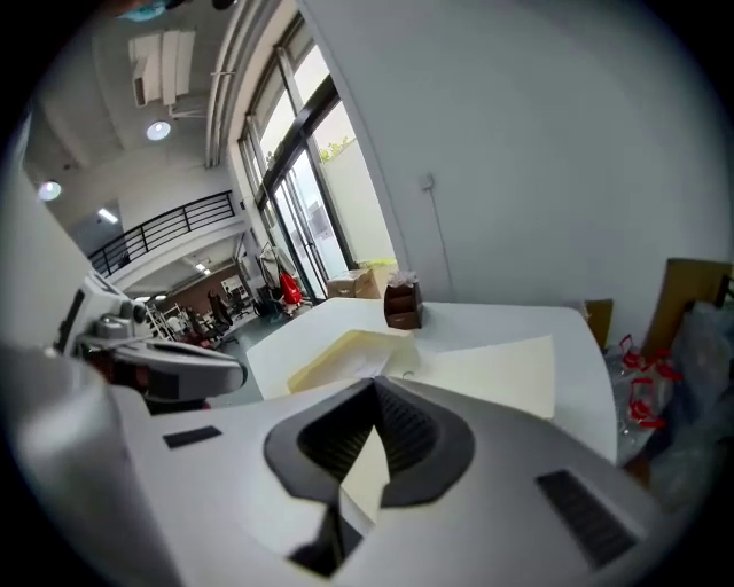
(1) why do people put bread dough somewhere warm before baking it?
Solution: warmth helps the yeast work faster, so the dough rises.
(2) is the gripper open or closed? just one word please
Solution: open
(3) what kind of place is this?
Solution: it's a big indoor space with high ceilings, tall windows and a railed upper level, with a white table up front.
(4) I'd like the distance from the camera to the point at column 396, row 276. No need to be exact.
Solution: 58 cm
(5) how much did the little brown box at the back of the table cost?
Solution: i can't tell its price from the photo.
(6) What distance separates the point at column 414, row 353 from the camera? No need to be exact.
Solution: 39 cm
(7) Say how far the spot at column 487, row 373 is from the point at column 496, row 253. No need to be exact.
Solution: 82 cm
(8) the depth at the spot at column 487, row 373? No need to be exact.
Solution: 23 cm
